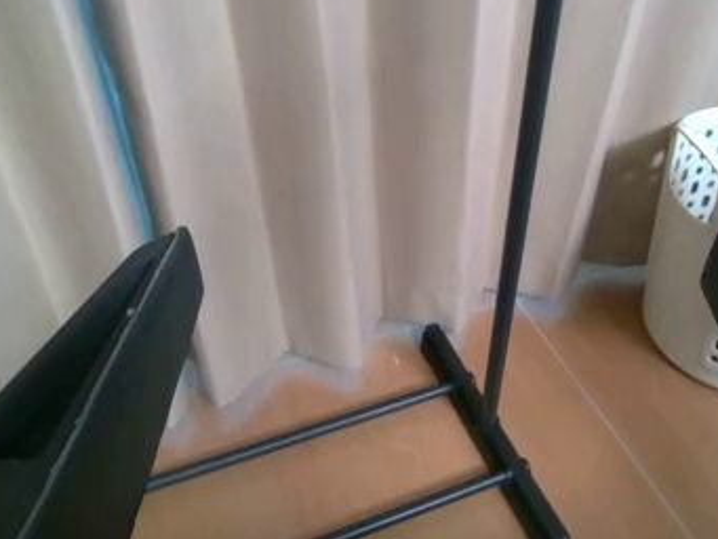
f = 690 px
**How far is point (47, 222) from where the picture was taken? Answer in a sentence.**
The scene depth at point (47, 222) is 805 mm.

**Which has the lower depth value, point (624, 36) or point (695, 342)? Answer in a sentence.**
Depth-wise, of point (624, 36) and point (695, 342), the nearer is point (624, 36).

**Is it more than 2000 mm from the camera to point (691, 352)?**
No.

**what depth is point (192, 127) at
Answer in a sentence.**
From the look of it, point (192, 127) is 755 mm from the camera.

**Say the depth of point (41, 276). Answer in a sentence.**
The camera's distance to point (41, 276) comes out to 857 mm.

